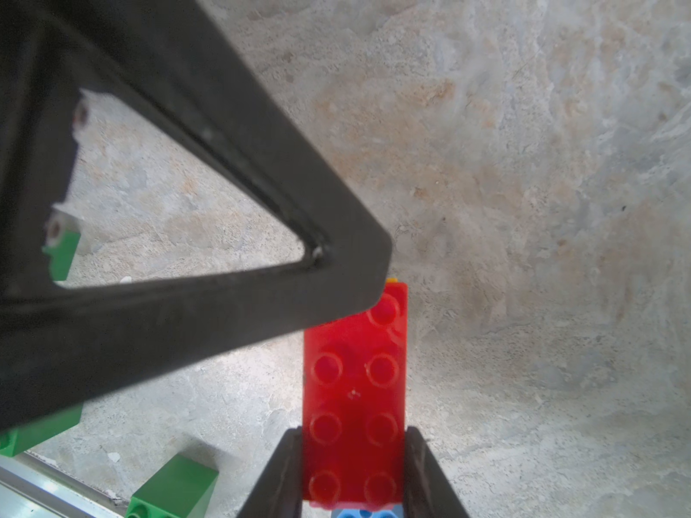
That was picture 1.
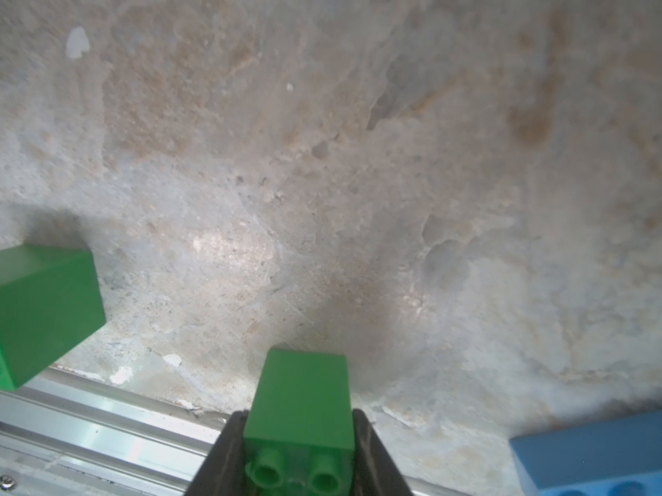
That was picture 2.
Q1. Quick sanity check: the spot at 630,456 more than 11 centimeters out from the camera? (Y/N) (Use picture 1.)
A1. Y

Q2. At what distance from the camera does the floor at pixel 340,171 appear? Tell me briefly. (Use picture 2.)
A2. Close to 9.2 centimeters.

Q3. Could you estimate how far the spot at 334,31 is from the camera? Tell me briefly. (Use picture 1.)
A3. It's about 20.0 centimeters away.

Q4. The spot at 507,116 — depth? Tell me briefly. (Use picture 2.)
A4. 8.7 centimeters from the camera.

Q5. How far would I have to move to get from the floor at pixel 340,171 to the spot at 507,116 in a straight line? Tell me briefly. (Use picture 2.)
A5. ~4.8 centimeters

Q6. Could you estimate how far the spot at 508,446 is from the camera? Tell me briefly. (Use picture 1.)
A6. 17.8 centimeters from the camera.

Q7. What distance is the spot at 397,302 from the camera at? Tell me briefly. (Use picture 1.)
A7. It's 8.6 centimeters away.

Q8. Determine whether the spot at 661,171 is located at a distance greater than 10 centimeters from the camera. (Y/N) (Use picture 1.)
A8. Y

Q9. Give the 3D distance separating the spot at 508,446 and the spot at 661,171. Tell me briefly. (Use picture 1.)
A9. Roughly 18.7 centimeters in a straight line.

